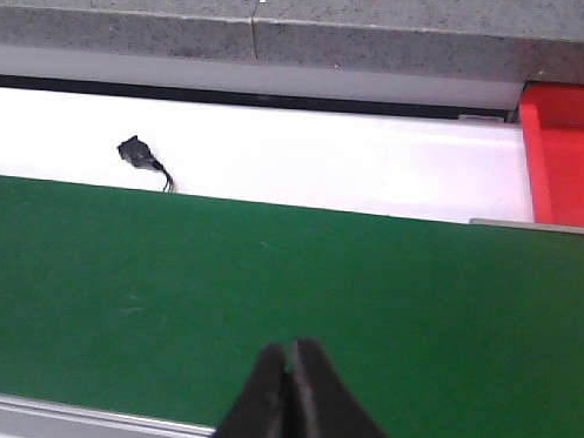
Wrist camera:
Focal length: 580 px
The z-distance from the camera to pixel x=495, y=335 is 31.1 cm.
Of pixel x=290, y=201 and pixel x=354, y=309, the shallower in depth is pixel x=354, y=309.
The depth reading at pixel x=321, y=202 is 46.4 cm.
